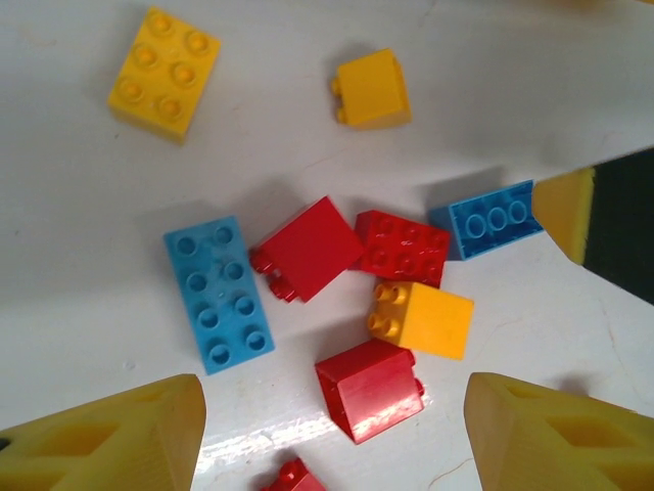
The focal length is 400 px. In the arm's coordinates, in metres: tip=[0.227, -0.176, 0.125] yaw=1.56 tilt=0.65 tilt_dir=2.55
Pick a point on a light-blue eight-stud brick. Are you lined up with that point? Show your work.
Light-blue eight-stud brick: at (220, 295)
Where the gripper would land if lowered vertically: (257, 342)
Offset right in the picture ≈ -0.015 m
Offset up in the picture ≈ 0.021 m
Picture right, in the arm's axes = (cos(yaw), sin(yaw)) = (cos(1.56), sin(1.56)) = (0.011, 1.000)
Picture up, in the arm's axes = (-sin(yaw), cos(yaw)) = (-1.000, 0.011)
Move = offset right × picture right + offset up × picture up = -0.015 × (0.011, 1.000) + 0.021 × (-1.000, 0.011) = (-0.021, -0.015) m
New position = tip + move = (0.227, -0.176) + (-0.021, -0.015) = (0.206, -0.191) m
Distance to move = √((-0.021)² + (-0.015)²) = 0.026 m
Lined up (within 0.02 m)? 0.026 ≥ 0.02, so no
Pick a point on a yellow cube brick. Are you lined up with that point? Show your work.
Yellow cube brick: at (422, 318)
Where the gripper would land if lowered vertically: (257, 342)
Offset right in the picture ≈ 0.078 m
Offset up in the picture ≈ 0.007 m
Picture right, in the arm's axes = (cos(yaw), sin(yaw)) = (cos(1.56), sin(1.56)) = (0.011, 1.000)
Picture up, in the arm's axes = (-sin(yaw), cos(yaw)) = (-1.000, 0.011)
Move = offset right × picture right + offset up × picture up = 0.078 × (0.011, 1.000) + 0.007 × (-1.000, 0.011) = (-0.006, 0.078) m
New position = tip + move = (0.227, -0.176) + (-0.006, 0.078) = (0.221, -0.098) m
Distance to move = √((-0.006)² + 0.078²) = 0.078 m
Lined up (within 0.02 m)? 0.078 ≥ 0.02, so no
